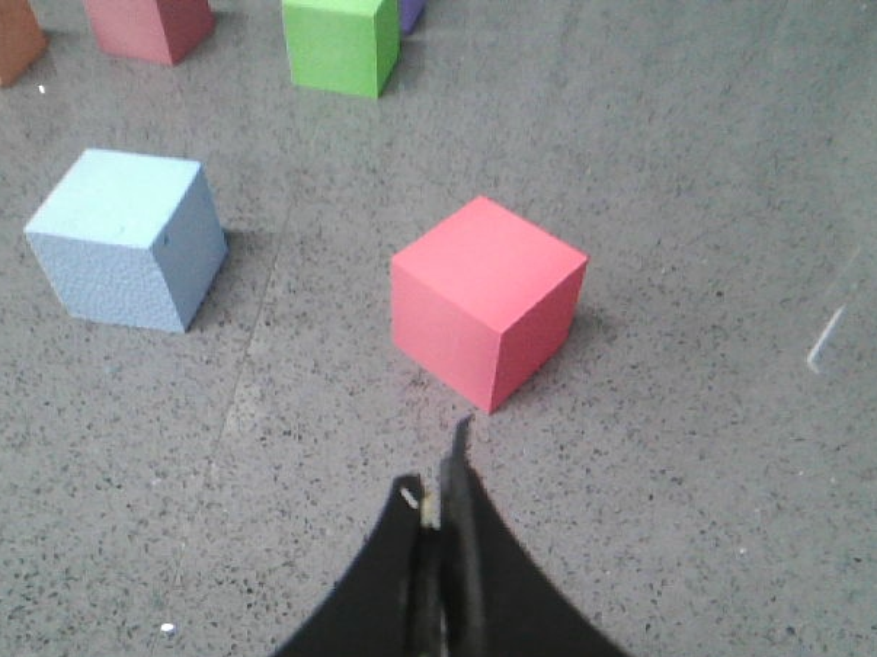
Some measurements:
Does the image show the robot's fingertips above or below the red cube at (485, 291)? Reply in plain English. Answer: In the image, the robot's fingertips are below the red cube at (485, 291).
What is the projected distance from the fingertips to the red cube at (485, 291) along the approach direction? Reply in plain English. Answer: 183 mm or so.
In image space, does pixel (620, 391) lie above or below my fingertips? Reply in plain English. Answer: In the image, pixel (620, 391) is above the fingertips.
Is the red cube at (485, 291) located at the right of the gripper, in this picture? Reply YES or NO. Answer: YES
